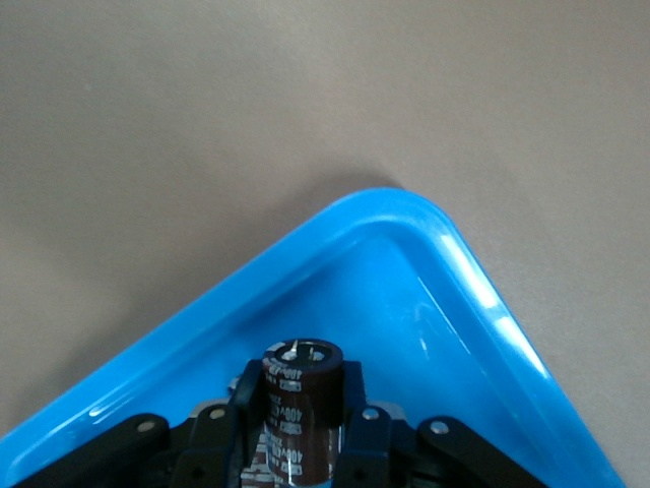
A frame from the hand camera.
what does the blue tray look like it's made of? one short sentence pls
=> The blue tray looks like it's made of glossy plastic.
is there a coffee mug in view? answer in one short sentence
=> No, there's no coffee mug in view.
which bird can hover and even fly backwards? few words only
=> The hummingbird
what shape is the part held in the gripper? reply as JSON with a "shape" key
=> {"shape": "cylinder"}
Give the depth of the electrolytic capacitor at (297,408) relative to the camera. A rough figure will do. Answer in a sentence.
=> The camera is separated from the electrolytic capacitor at (297,408) by 0.13 m.
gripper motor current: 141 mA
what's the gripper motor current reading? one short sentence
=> The gripper motor current is 141 mA.
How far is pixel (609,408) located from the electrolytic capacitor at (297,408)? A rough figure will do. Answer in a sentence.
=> In the real scene, pixel (609,408) and the electrolytic capacitor at (297,408) are separated by 0.18 m, point to point.
